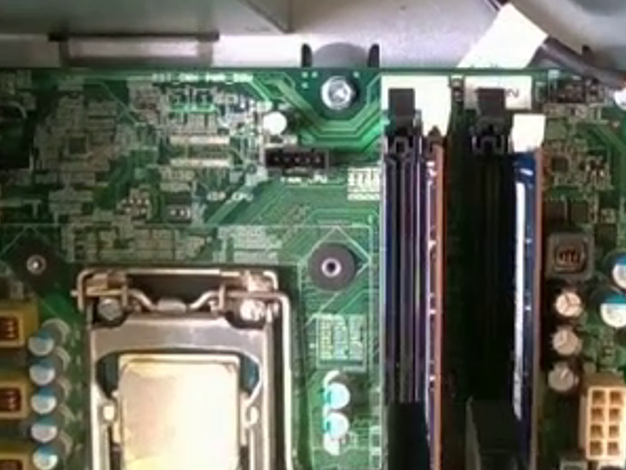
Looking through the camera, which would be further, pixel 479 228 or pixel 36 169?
pixel 36 169

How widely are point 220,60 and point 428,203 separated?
0.066 meters

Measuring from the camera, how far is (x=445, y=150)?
191 mm

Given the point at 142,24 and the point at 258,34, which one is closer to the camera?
the point at 142,24

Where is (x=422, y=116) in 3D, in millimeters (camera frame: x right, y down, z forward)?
(25, -27, 189)

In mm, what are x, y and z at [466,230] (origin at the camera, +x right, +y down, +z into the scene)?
(34, -1, 183)

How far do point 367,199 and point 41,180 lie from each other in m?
0.082

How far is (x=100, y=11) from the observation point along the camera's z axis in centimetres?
16.7

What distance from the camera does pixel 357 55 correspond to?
212mm

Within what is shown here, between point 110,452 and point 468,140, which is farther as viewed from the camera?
point 110,452

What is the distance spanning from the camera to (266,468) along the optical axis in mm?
216

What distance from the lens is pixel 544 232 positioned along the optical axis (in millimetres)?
203

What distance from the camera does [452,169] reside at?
0.193 meters

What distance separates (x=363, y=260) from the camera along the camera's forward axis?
21.1cm

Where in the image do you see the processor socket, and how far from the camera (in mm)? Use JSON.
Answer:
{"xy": [180, 412], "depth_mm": 215}

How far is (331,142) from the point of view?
0.207 m

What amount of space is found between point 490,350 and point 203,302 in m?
0.072

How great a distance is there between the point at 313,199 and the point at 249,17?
0.052 metres
